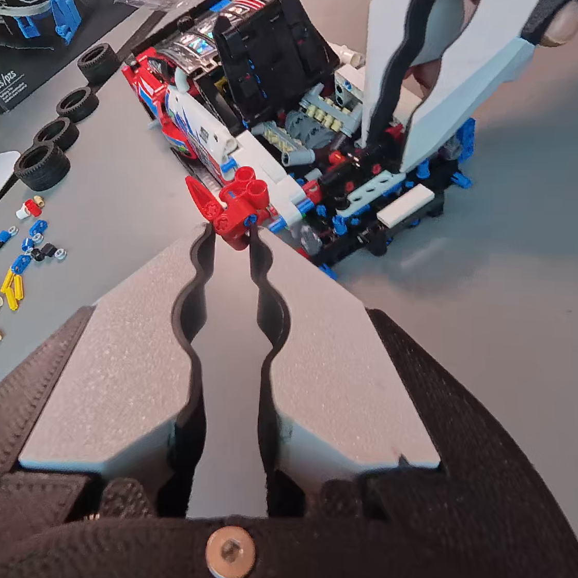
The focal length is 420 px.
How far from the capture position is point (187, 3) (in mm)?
455

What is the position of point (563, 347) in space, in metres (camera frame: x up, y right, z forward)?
(-0.020, 0.097, 0.168)

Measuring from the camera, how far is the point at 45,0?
43.9 cm

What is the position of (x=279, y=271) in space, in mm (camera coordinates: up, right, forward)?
(5, -4, 109)

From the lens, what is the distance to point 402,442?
7.2cm

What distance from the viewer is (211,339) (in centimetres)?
20.8

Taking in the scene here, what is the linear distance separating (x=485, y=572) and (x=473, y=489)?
0.037 feet

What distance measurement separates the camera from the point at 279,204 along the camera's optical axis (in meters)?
0.197

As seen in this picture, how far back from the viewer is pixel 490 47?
15.9 cm

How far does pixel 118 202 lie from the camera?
294mm

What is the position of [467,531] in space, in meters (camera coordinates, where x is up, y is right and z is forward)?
(-0.032, 0.023, 0.062)

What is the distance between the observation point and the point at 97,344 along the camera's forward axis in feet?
0.267

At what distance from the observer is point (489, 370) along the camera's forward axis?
170 millimetres
